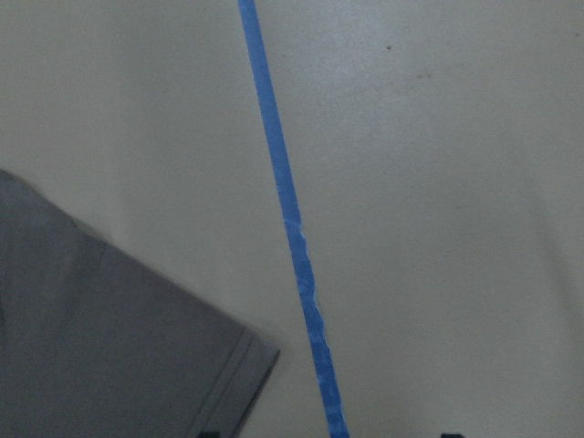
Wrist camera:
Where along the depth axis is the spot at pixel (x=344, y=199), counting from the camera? Roughly 22.7 centimeters
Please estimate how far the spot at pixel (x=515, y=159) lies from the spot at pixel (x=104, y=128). Roughly 23.1 centimeters
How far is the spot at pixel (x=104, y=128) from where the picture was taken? Roughly 25.3 centimeters
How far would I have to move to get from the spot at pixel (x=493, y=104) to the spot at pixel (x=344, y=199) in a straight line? Roughly 9.2 centimeters
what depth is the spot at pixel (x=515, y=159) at Roughly 21.7 centimeters
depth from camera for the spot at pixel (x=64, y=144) Roughly 25.6 centimeters
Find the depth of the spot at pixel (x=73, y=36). Roughly 26.3 centimeters
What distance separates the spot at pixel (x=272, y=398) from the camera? Roughly 22.1 centimeters
